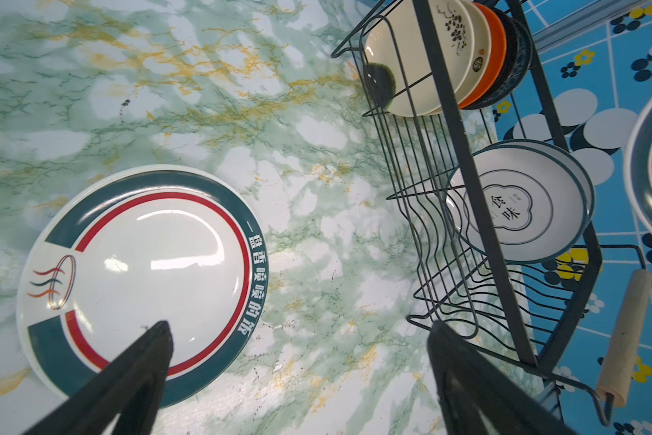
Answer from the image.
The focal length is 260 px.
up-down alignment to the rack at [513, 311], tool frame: 13.0 centimeters down
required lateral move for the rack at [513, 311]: right
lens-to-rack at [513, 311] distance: 25.6 centimeters
